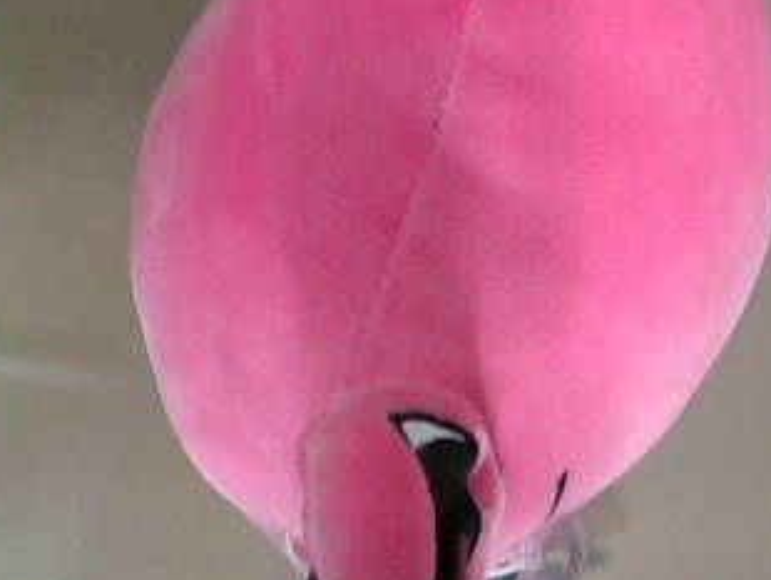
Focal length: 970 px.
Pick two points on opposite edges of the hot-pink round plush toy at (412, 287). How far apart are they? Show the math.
Actual size ≈ 11.7 cm
Endpoints: (153, 113), (648, 447)
Apparent size = √((648 − 153)² + (447 − 113)²) = 597 px
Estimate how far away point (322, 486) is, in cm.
13.7
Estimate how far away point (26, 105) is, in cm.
66.4
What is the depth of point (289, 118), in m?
0.170
